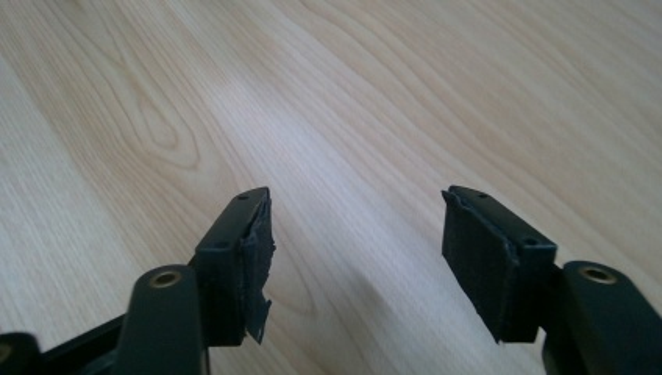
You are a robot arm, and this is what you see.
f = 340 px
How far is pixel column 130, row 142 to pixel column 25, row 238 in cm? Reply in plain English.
About 5.0 centimetres, straight-line.
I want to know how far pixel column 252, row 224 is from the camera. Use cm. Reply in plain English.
The depth is 8.0 centimetres.
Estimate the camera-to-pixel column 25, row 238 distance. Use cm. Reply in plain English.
The depth is 11.9 centimetres.
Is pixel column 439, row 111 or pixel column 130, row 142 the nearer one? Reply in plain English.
Pixel column 130, row 142, by the look of it.
